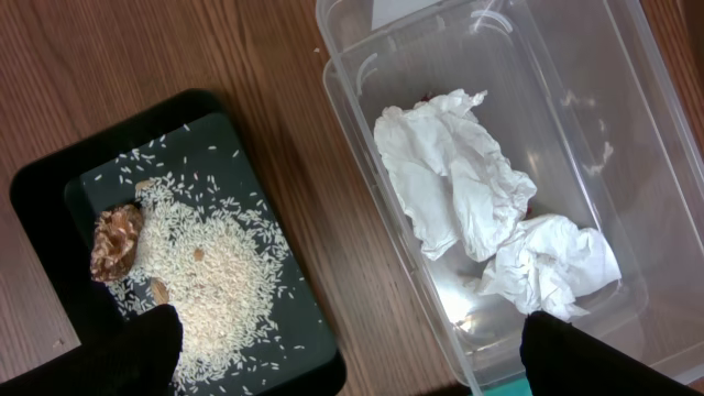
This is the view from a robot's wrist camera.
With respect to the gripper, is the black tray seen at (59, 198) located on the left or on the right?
left

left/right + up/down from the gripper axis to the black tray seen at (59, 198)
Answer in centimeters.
left by 25.9 cm, then down by 6.5 cm

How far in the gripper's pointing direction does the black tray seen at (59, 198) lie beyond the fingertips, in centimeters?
approx. 20.9 cm

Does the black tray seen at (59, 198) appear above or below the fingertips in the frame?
above

